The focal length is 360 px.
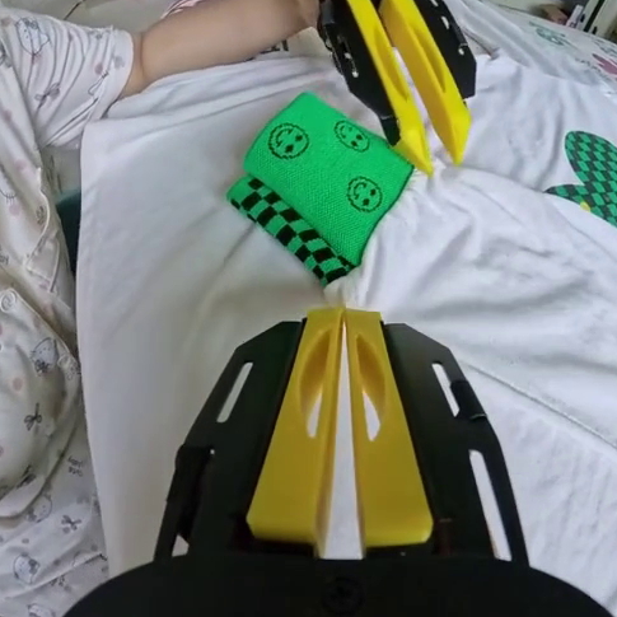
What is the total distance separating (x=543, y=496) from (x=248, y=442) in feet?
0.688

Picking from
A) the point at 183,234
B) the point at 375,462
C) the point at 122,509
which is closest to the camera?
the point at 375,462

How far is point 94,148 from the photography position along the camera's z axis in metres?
0.278

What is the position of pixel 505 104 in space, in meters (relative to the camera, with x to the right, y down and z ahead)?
(0.224, -0.241, 0.340)

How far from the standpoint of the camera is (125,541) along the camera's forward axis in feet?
0.564

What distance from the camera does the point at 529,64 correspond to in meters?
0.412

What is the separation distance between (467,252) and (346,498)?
0.179 metres

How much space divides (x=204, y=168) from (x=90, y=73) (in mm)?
202

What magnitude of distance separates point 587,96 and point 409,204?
17.10 inches

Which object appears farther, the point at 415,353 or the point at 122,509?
the point at 122,509

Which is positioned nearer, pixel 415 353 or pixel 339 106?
pixel 415 353

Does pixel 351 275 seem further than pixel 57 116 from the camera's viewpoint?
No

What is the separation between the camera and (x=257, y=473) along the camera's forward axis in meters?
0.068

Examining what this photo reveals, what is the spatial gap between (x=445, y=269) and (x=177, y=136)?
25.8 cm

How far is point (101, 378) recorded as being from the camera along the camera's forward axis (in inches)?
8.39

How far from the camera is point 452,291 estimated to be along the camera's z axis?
22.2 cm

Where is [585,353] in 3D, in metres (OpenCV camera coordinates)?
(0.199, 0.031, 0.208)

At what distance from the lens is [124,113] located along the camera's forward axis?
1.019 feet

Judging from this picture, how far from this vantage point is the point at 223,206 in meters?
0.262

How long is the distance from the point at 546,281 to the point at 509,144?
6.70 inches

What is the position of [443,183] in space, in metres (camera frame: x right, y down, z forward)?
(0.101, -0.096, 0.251)

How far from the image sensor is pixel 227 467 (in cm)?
7.0

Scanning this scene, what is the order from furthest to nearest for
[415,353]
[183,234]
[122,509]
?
1. [183,234]
2. [122,509]
3. [415,353]
